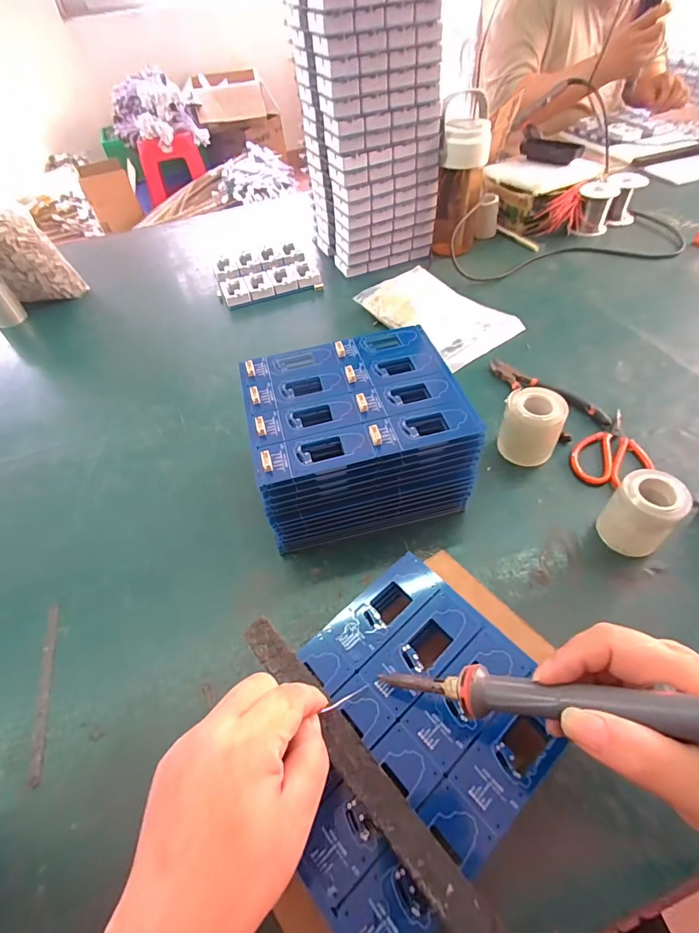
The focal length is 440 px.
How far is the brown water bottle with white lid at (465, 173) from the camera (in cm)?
72.0
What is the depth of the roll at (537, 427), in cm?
46.6
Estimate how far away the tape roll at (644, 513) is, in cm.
39.2
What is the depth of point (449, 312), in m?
0.62
